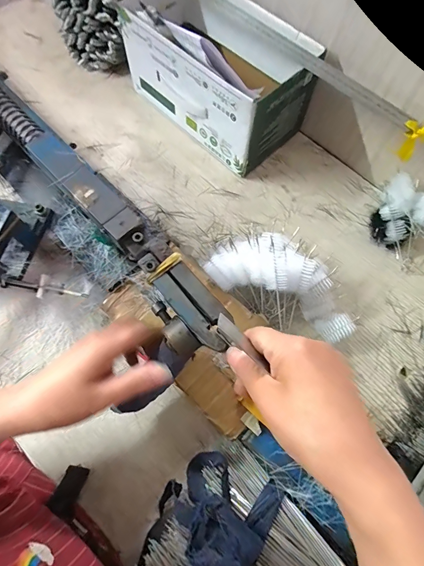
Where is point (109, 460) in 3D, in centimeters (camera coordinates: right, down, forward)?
(-11.6, 20.0, 37.4)

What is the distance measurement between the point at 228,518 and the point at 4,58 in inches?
32.10

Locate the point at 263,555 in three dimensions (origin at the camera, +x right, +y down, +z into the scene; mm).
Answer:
(47, 244, 298)

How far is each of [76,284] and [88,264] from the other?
39 millimetres

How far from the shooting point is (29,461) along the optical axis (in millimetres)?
370

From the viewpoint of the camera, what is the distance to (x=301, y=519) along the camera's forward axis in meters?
0.313

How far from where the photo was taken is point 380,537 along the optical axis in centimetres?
16.7

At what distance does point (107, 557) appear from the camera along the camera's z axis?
1.055 feet

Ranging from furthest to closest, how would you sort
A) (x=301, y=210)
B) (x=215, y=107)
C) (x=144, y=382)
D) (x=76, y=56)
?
(x=76, y=56) → (x=301, y=210) → (x=215, y=107) → (x=144, y=382)

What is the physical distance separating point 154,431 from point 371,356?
0.947 feet

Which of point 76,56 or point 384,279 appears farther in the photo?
point 76,56

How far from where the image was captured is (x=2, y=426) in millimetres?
258

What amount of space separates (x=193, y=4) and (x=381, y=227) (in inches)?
18.54

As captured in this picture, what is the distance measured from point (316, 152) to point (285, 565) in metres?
0.536

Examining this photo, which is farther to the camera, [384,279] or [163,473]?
[384,279]

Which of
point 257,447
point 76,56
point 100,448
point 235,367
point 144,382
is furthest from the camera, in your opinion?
point 76,56

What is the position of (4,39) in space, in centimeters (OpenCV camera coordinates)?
(-40.9, -48.0, 62.1)

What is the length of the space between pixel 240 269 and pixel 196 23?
45.7 centimetres

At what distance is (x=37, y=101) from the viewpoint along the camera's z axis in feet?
1.868

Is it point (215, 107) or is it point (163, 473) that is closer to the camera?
point (163, 473)

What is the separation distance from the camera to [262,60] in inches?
18.26

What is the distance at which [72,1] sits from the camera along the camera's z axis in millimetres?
511

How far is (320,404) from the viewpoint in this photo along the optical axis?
19.2cm
